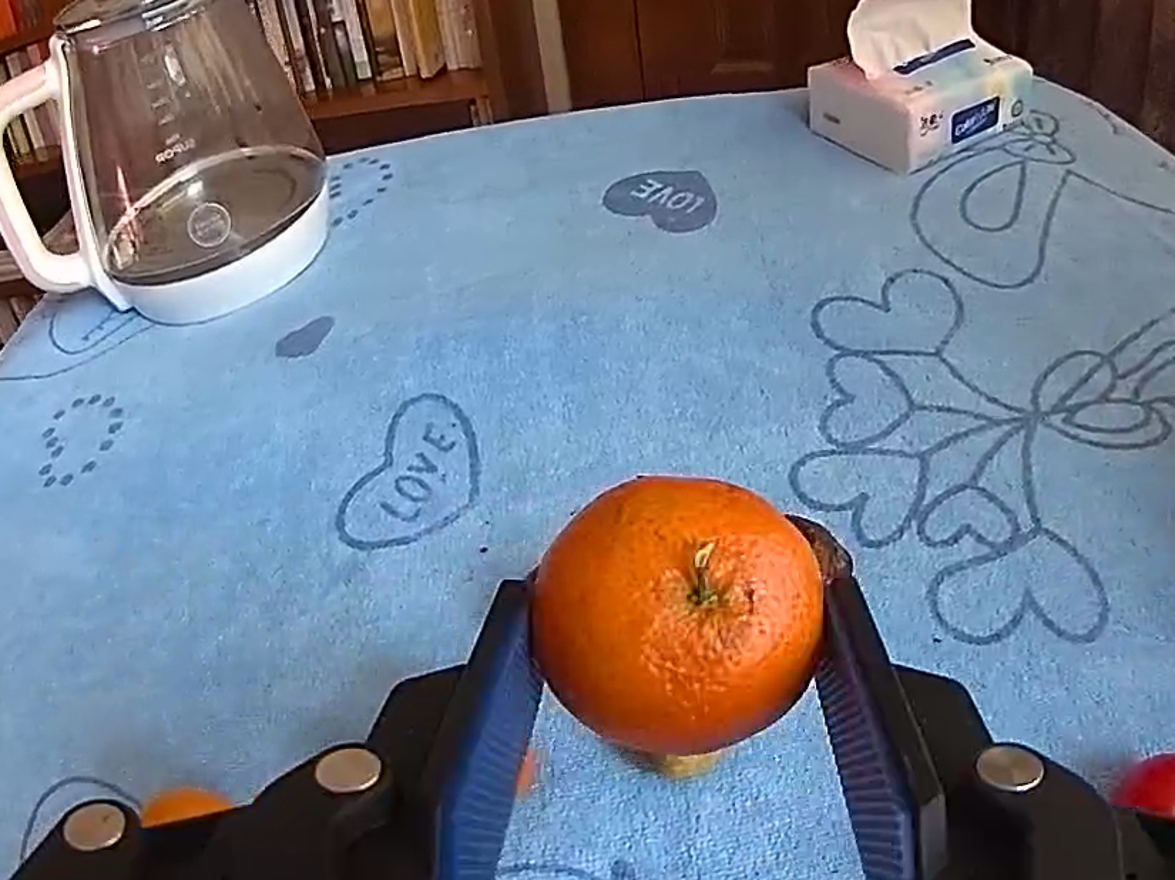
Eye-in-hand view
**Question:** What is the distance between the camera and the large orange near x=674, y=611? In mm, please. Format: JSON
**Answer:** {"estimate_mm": 100}

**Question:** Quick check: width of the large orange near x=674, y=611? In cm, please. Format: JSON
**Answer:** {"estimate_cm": 3.6}

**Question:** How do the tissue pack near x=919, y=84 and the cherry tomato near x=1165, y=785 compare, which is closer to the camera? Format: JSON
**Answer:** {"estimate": "cherry tomato"}

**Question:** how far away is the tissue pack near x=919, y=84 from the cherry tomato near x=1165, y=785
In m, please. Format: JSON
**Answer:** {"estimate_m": 0.413}

